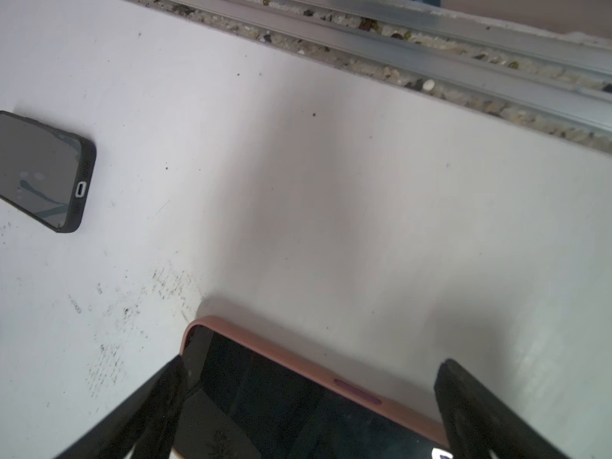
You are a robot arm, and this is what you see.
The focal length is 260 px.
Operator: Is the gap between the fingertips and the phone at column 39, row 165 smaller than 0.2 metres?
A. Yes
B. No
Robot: B.
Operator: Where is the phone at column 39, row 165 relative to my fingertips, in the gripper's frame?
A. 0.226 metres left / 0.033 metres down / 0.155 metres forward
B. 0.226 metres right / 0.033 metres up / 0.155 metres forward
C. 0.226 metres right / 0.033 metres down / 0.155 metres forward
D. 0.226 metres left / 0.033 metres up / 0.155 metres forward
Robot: D.
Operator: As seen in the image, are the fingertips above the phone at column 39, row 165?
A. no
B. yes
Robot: A.
